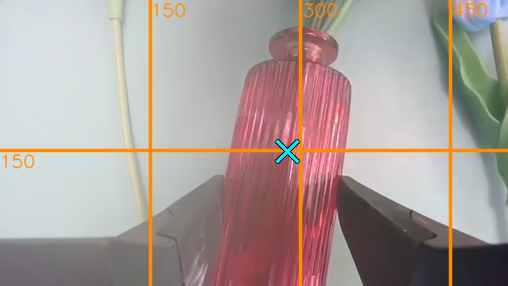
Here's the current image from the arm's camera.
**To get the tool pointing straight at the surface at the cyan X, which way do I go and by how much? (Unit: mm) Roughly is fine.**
1 mm to the right, 20 mm up

